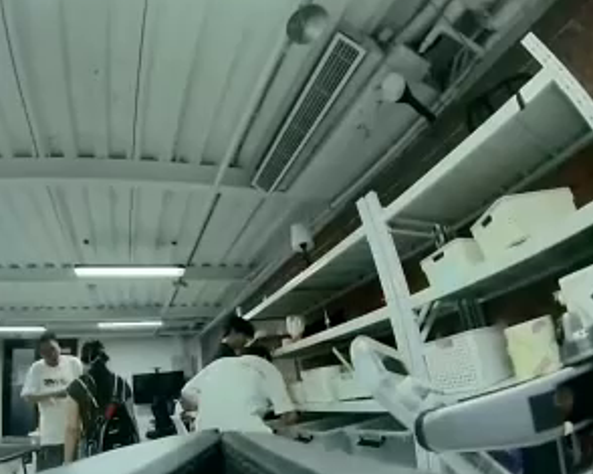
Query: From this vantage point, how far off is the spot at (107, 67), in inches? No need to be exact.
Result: 57 in.
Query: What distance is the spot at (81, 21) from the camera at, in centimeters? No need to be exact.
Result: 116 cm.
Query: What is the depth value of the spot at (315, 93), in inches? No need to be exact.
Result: 70 in.
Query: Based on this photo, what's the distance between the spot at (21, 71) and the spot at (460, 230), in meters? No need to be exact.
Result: 2.73 m.
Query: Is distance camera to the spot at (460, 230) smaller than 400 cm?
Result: Yes.
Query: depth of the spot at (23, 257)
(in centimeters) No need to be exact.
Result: 273 cm.
